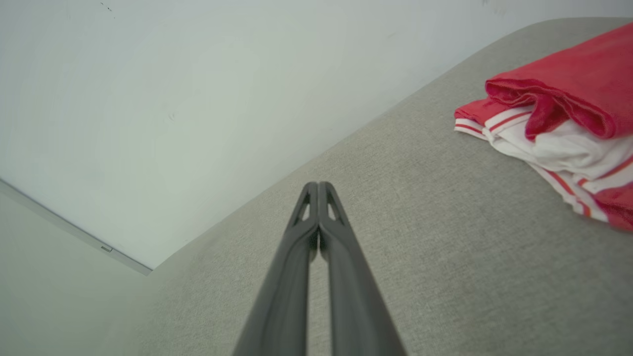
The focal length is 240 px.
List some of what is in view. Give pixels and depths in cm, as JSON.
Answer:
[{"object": "garment", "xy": [557, 120], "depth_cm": 18.0}]

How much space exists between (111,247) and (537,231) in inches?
50.51

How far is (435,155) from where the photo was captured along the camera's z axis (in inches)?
10.19

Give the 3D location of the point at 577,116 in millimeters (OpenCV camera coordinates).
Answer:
(180, -39, 157)

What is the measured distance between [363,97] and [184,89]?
17.60 inches

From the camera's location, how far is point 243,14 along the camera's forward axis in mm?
512

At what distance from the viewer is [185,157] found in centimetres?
70.9

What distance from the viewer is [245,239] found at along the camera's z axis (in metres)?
0.396

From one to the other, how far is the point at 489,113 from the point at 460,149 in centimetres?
4.1

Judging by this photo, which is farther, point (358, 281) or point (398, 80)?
point (398, 80)

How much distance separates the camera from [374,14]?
503 mm

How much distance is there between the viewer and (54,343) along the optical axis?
2.247 ft

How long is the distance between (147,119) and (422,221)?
728 millimetres

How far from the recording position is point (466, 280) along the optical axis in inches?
6.38

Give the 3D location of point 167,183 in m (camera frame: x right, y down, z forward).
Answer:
(-0.466, 0.032, 0.762)

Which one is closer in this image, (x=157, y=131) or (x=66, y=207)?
(x=157, y=131)

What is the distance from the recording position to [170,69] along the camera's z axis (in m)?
0.578

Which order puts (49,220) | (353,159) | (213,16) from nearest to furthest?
1. (353,159)
2. (213,16)
3. (49,220)
